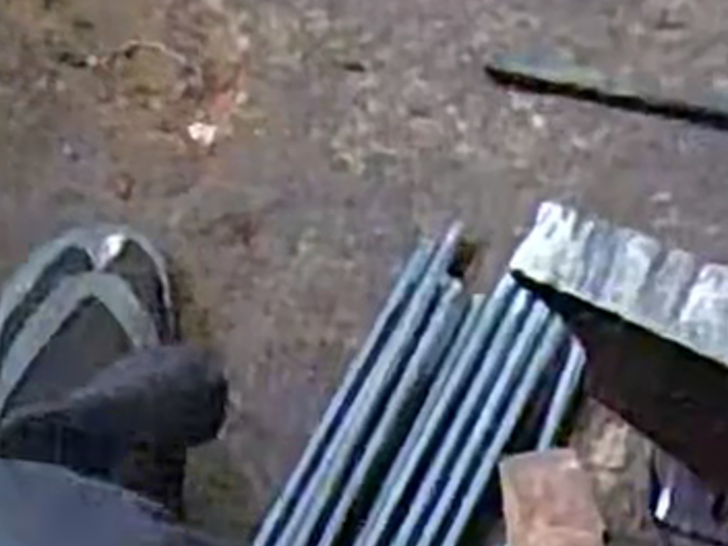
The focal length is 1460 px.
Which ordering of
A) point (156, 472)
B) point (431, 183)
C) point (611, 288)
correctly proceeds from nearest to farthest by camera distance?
point (611, 288), point (156, 472), point (431, 183)

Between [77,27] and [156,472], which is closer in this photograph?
[156,472]

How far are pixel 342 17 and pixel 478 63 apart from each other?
0.101 metres

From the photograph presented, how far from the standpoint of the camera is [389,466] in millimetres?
872

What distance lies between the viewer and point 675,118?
992 mm

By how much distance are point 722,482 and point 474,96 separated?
39.4 centimetres

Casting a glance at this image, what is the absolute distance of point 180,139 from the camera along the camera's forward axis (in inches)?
39.31

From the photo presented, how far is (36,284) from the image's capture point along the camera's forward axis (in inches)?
35.76

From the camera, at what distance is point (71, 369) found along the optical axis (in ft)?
2.923

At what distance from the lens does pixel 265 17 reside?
102.7 centimetres

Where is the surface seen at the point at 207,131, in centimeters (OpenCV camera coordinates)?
(-10.5, -9.6, 99.9)

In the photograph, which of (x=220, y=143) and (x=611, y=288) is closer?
(x=611, y=288)

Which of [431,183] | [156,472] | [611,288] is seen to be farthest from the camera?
[431,183]

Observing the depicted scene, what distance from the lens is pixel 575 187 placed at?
966mm

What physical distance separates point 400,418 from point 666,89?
1.018 ft

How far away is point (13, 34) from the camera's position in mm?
1032

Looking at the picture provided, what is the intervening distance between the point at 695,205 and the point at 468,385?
0.212 m

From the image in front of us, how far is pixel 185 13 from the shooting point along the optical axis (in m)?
1.035

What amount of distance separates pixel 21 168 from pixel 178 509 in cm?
27.1

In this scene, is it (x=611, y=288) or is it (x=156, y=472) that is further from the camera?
(x=156, y=472)

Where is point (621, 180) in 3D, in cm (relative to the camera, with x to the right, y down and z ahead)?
(17.4, -6.2, 97.5)

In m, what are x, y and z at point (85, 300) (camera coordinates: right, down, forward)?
(-0.166, 0.017, 0.901)

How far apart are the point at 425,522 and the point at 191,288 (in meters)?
0.206
